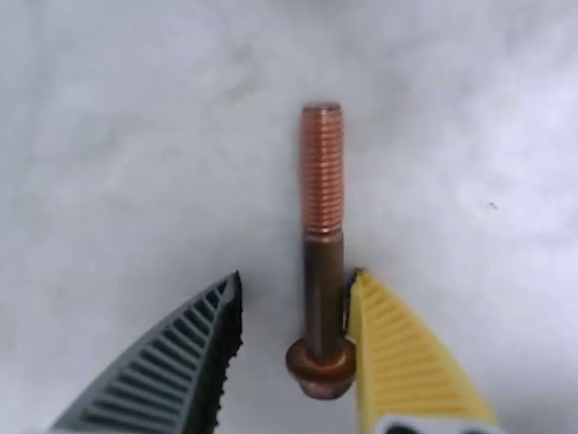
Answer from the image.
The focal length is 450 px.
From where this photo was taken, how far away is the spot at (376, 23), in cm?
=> The distance between the lens and the spot at (376, 23) is 11 cm.
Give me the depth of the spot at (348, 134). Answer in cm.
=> In camera coordinates, the spot at (348, 134) has a depth of 12 cm.
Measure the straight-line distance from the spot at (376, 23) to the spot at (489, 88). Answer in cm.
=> The distance separating the spot at (376, 23) and the spot at (489, 88) is roughly 3 cm.
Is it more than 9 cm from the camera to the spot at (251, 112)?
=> Yes.
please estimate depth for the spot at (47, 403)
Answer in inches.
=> In this image, the depth of the spot at (47, 403) is roughly 6 in.
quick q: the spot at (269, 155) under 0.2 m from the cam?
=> Yes.
